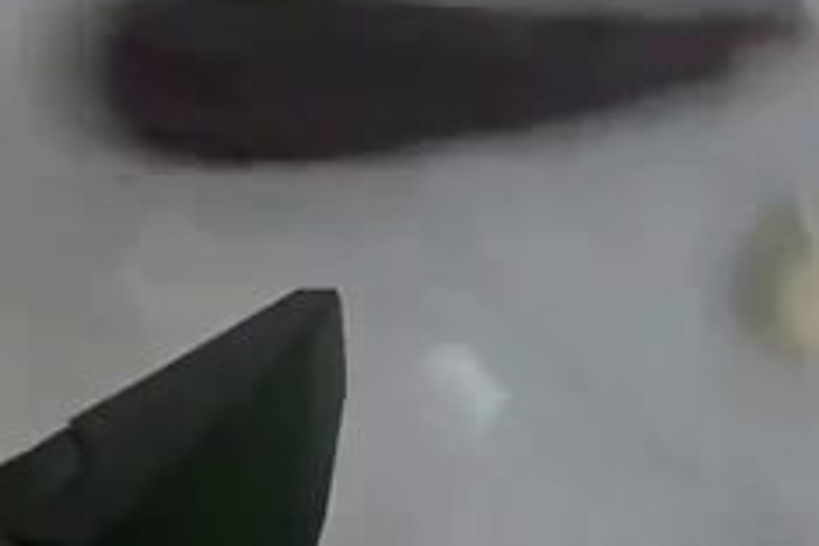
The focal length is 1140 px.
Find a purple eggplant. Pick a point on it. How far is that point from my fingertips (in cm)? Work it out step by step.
Where the fingertips would meet: at (644, 331), depth ~ 10.9 cm
Purple eggplant: at (257, 75), depth ~ 22.2 cm
Forward = object depth - fingertip depth = 22.2 - 10.9 = 11.3 cm
Right of the fingertips ~ -6.5 cm
Down from the fingertips ~ -3.1 cm
Distance = sqrt(forward**2 + right**2 + down**2) = sqrt(11.3**2 + (-6.5)**2 + (-3.1)**2) = 13.4 cm
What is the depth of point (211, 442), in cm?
7.2
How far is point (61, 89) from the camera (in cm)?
23.4
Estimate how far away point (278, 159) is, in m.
0.24
